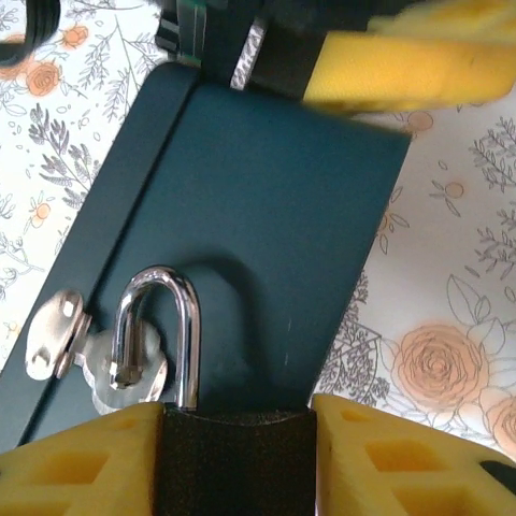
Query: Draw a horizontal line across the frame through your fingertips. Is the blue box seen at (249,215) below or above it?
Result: The blue box seen at (249,215) appears above the fingertips in the frame.
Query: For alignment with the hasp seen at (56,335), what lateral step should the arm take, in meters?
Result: It comes to 0.045 meters left.
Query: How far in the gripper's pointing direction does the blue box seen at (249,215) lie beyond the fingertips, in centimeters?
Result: 3.1 centimeters along the approach axis.
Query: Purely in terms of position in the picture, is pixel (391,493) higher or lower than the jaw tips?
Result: In the picture, pixel (391,493) appears lower than the jaw tips.
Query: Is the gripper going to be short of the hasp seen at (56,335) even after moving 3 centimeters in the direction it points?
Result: no
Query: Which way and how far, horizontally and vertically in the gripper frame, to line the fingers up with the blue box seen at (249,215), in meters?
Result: Move the gripper 0.004 meters right and 0.036 meters up.
